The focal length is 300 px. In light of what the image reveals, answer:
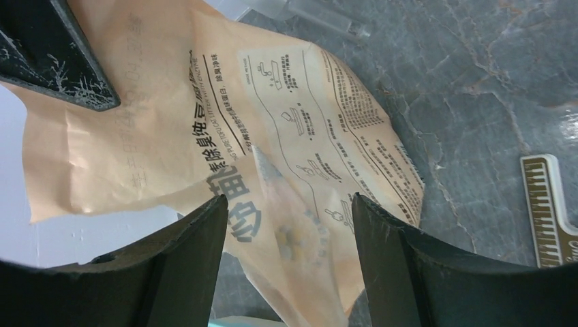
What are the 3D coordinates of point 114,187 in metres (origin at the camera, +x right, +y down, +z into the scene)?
(-0.088, 0.012, 0.143)

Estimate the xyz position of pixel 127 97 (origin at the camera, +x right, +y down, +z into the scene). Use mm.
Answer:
(-94, -38, 166)

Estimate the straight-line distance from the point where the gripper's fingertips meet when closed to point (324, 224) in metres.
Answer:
0.059

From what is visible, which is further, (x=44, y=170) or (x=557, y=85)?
(x=557, y=85)

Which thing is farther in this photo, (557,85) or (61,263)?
(61,263)

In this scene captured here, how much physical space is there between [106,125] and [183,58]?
6.8 centimetres

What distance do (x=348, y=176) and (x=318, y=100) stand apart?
0.073 m

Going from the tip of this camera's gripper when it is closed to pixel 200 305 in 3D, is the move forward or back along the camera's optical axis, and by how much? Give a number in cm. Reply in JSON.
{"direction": "back", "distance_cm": 4.4}

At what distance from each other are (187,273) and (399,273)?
0.064 metres

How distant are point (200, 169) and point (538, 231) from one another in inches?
9.84

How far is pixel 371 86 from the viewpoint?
0.324 metres

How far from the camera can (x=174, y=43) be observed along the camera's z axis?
190 millimetres

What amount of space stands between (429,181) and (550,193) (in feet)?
0.292

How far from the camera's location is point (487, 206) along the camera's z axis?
248 millimetres

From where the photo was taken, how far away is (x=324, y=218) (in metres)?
0.204

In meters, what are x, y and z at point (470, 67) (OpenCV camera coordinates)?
(0.156, -0.086, 0.257)

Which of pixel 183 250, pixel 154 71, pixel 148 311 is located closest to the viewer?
pixel 148 311

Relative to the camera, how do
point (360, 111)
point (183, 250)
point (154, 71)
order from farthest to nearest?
point (360, 111), point (154, 71), point (183, 250)

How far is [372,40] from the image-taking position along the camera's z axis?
0.323 m

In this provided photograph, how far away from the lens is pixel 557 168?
0.703ft

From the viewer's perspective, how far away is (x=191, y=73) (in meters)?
0.201

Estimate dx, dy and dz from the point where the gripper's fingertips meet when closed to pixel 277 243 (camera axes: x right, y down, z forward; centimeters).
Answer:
(-0.9, 3.2, 3.8)

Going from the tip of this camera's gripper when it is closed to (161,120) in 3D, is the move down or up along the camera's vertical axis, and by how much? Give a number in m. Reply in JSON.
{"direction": "up", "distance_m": 0.045}

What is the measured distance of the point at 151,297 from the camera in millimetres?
68

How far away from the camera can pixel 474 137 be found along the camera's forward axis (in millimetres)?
255

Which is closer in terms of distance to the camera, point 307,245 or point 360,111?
point 307,245

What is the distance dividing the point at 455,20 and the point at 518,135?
0.117 meters
